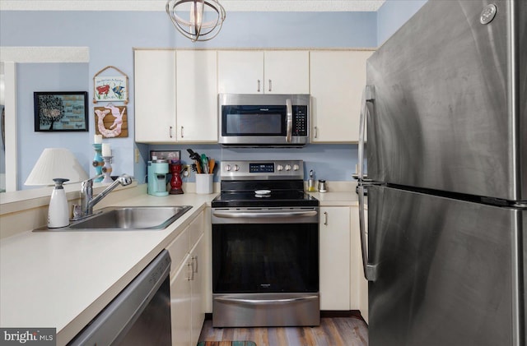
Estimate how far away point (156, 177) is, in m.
2.459
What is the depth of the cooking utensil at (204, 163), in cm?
255.3
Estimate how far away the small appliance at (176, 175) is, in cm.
257.0
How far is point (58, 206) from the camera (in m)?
1.272
